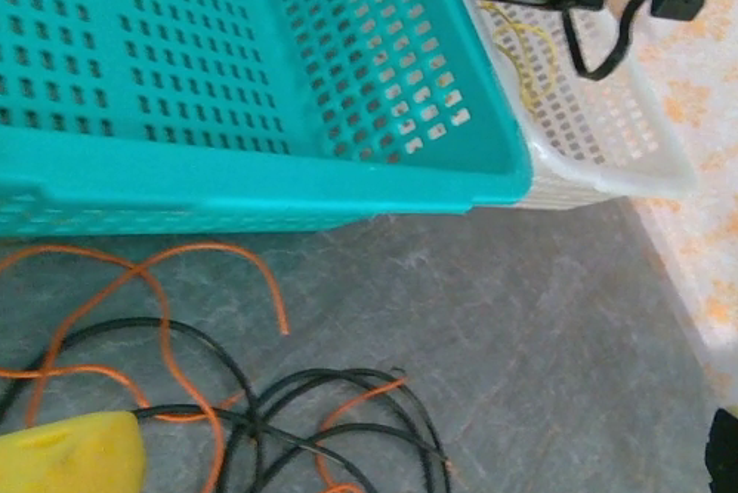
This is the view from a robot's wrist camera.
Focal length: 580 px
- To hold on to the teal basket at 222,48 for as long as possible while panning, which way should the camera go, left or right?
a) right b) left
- b
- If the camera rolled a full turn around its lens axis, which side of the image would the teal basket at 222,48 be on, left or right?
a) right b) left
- b
